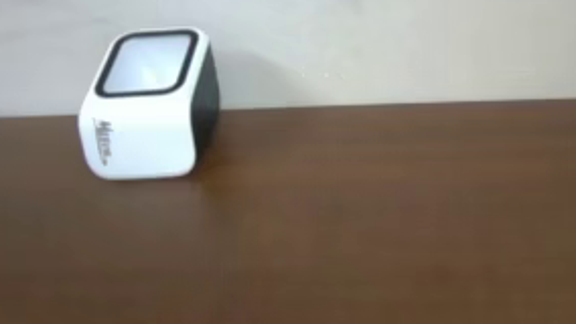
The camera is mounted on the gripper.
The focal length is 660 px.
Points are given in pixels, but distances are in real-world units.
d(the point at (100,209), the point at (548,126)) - 0.37 metres
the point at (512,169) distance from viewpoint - 0.49 metres
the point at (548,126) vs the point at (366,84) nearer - the point at (548,126)
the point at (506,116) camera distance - 0.58 metres
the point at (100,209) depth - 0.53 metres
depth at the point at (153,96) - 0.55 metres
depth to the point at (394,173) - 0.51 metres
